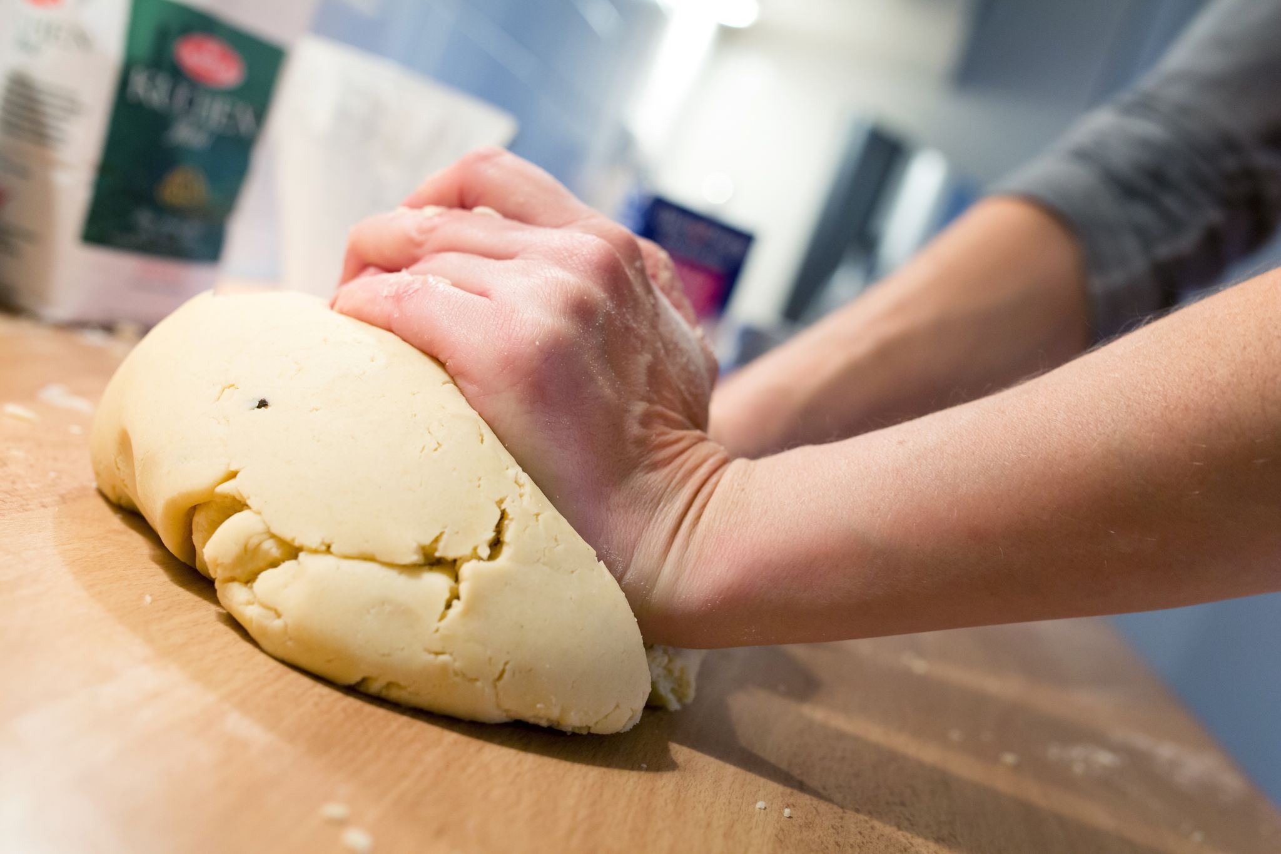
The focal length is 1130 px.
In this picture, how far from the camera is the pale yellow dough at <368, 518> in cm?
35.6 centimeters
